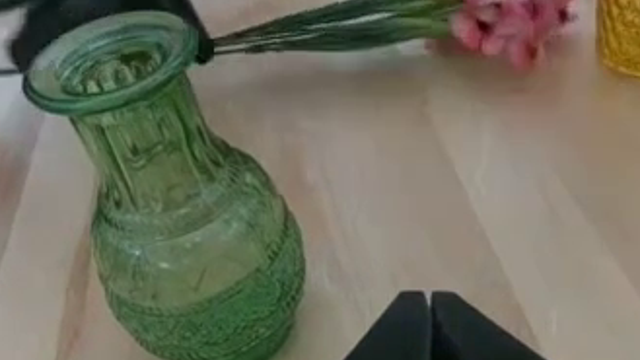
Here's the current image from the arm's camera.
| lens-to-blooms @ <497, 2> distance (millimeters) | 364 |
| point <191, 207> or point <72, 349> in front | point <191, 207> |
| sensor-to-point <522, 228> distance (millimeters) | 282 |
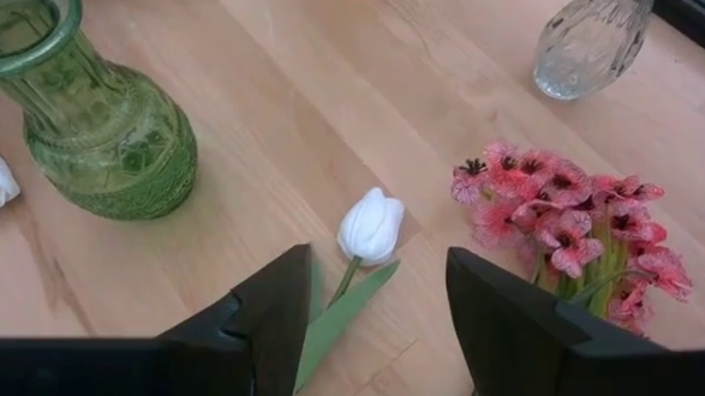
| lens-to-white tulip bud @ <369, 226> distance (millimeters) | 221 |
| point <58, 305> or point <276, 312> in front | point <276, 312> |
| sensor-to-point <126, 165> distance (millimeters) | 181 |
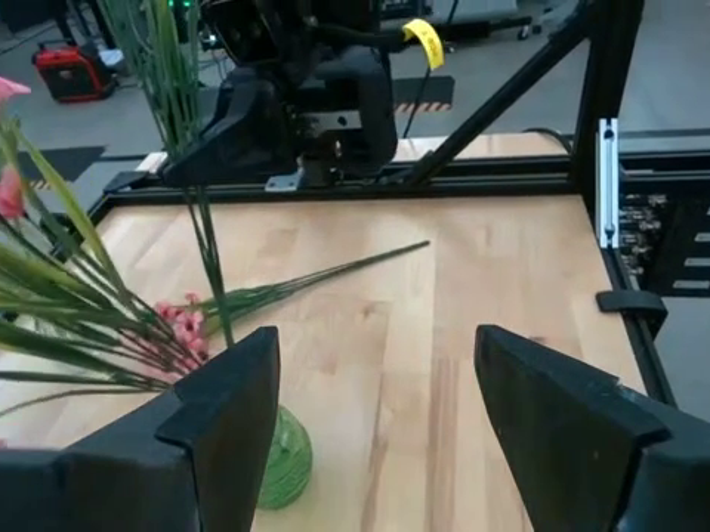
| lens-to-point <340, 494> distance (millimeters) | 391 |
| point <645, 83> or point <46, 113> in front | point <645, 83> |
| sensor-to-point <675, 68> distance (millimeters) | 2991 |
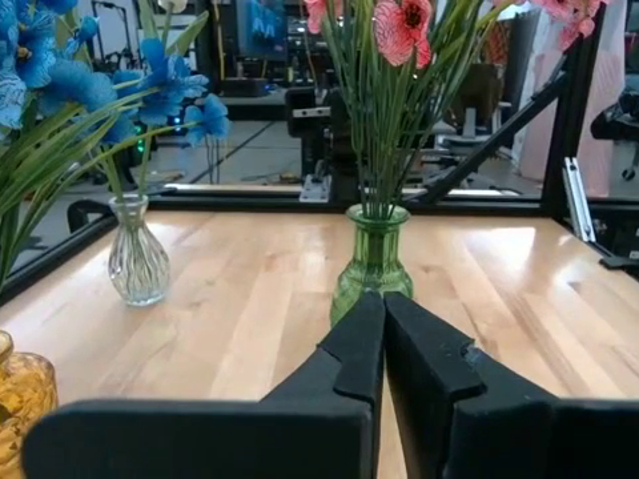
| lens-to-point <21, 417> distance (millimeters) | 238 |
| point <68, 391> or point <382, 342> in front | point <382, 342> |
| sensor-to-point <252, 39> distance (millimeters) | 1445 |
